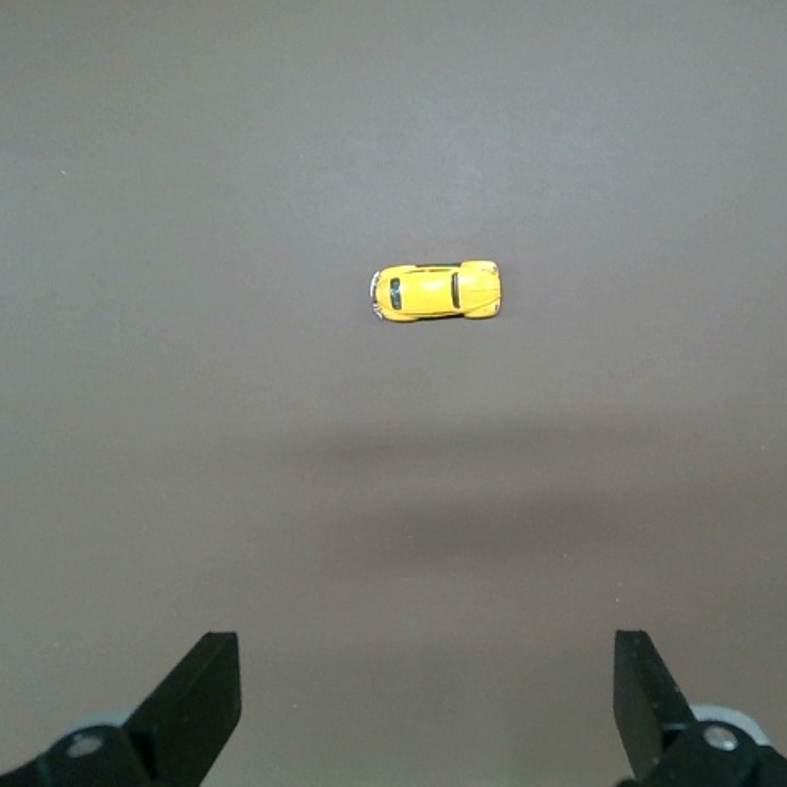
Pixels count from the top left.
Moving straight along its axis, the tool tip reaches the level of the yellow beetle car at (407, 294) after 372 mm.
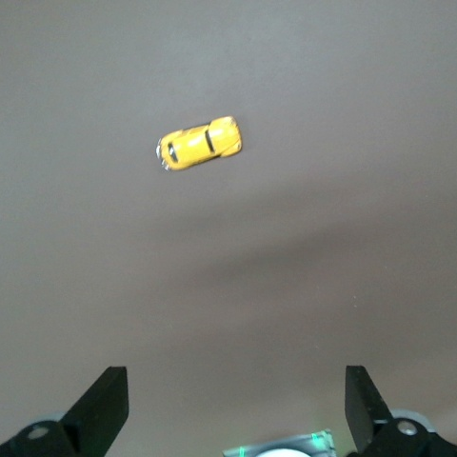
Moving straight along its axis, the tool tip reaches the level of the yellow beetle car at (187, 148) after 318 mm.
